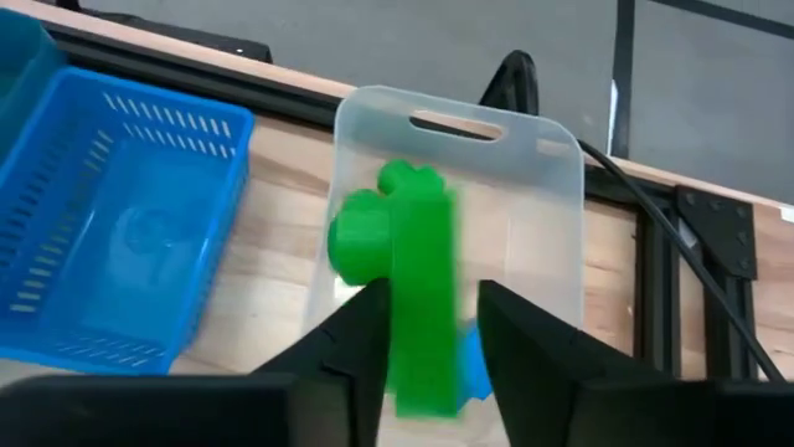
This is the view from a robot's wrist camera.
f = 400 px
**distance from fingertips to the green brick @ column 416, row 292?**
0.6 cm

